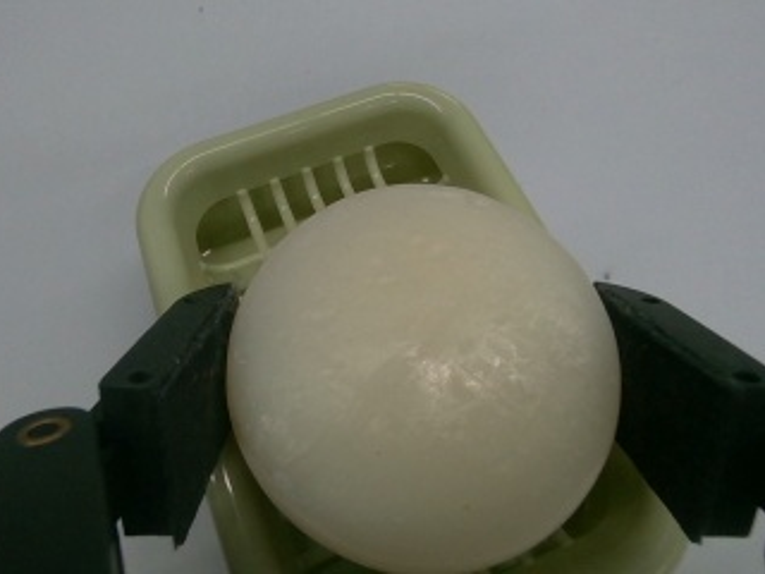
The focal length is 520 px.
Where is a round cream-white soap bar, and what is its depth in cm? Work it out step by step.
Location: (424, 357)
Edge pixels: (228, 380), (617, 380)
Size in the image = 617 - 228 = 389 px
Actual size ≈ 5.9 cm
Depth = focal length * actual size / size in the image = 520 * 5.9 / 389 = 7.9 cm
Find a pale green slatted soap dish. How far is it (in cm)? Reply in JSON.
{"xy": [395, 135], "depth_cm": 13.5}
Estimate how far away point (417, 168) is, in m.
0.14
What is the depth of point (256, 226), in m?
0.13
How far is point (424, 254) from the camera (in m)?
0.08
